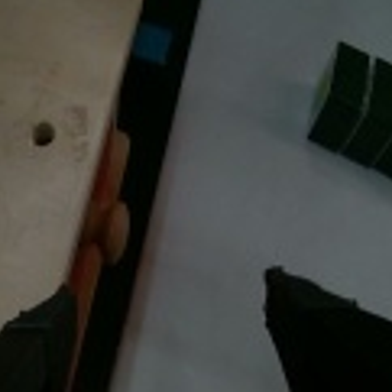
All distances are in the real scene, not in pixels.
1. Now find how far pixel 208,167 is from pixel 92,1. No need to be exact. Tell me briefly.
Somewhere around 5 in.
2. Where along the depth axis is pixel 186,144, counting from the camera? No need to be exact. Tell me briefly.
12 in, roughly.
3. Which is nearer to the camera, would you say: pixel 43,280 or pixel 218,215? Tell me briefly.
Closer: pixel 43,280
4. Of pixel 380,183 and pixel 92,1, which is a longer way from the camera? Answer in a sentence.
Pixel 380,183 is further.
